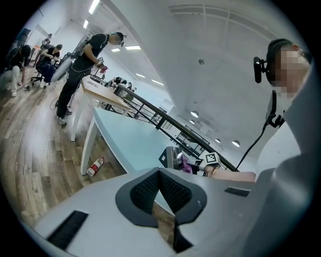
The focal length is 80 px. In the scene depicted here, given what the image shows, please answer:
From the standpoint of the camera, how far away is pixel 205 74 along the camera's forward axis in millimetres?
2321

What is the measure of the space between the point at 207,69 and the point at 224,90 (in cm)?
115.7

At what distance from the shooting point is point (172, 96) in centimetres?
417.7

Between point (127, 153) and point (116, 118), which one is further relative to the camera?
point (116, 118)

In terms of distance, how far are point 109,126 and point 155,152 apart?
0.299 metres

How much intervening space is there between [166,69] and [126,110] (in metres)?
2.287

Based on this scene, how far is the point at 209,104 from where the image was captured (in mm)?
3659

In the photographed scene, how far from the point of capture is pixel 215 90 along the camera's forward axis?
2663 millimetres

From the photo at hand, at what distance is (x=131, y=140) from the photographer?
389 mm

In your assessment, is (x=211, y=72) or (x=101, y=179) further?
(x=211, y=72)

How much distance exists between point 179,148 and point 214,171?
23.4cm

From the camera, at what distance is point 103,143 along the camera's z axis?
116.2 centimetres

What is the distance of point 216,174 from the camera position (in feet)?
0.907

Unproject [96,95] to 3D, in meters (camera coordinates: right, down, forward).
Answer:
(-0.742, -0.382, 0.692)

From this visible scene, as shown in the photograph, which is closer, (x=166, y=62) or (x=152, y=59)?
(x=152, y=59)

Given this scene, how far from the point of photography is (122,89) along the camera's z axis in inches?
63.31

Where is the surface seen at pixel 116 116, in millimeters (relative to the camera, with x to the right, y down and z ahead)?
(-327, -92, 529)
